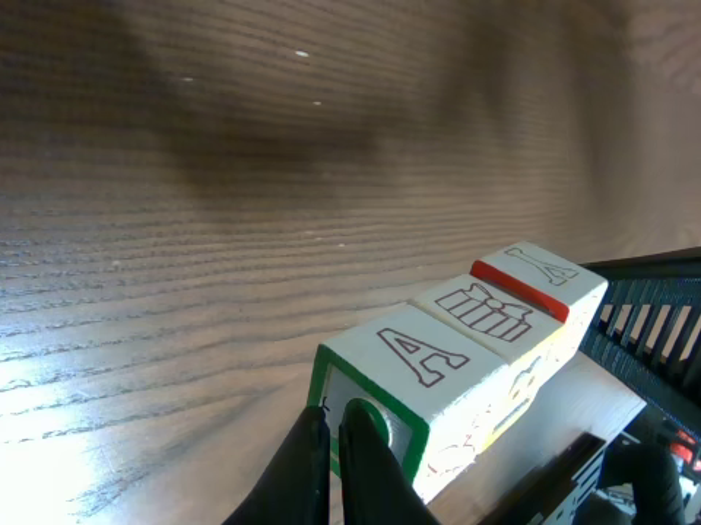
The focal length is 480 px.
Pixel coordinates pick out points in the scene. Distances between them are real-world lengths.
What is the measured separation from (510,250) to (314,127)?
0.279 ft

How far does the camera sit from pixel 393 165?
0.214 meters

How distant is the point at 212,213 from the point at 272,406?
0.086 m

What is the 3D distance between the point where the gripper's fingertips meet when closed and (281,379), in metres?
0.104

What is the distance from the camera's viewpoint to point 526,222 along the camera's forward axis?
317 mm

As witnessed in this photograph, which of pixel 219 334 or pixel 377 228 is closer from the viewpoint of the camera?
pixel 219 334

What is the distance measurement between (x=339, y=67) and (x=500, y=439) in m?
0.314

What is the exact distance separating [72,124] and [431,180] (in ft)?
0.526

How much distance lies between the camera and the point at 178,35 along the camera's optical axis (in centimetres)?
13.6

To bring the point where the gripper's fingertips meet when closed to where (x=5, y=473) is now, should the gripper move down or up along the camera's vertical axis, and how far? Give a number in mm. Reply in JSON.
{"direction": "down", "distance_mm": 26}

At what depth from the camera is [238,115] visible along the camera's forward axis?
0.155 m

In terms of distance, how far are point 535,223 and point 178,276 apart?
25.5 centimetres

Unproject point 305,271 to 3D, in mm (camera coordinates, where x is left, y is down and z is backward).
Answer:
(18, 4, -191)

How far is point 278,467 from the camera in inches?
2.64

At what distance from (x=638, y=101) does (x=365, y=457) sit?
0.457 meters

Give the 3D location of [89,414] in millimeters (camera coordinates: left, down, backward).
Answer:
(80, 47, -142)

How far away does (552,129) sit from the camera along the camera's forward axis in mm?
314

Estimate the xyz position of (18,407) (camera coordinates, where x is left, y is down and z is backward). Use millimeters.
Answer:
(93, 40, -128)

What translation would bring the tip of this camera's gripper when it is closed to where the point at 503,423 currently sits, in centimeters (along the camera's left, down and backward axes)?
(-4.0, 0.4, -1.8)

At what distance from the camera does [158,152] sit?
0.457 ft

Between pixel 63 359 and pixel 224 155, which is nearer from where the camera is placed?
pixel 63 359

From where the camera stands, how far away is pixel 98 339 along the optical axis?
5.49 inches

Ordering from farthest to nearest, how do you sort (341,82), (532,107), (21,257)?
(532,107) → (341,82) → (21,257)

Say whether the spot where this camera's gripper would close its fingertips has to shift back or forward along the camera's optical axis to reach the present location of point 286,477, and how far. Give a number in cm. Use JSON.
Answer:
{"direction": "back", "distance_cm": 3.1}

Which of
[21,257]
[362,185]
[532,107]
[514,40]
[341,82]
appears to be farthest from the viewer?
[532,107]

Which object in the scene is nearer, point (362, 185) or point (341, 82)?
point (341, 82)

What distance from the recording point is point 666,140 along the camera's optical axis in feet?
1.643
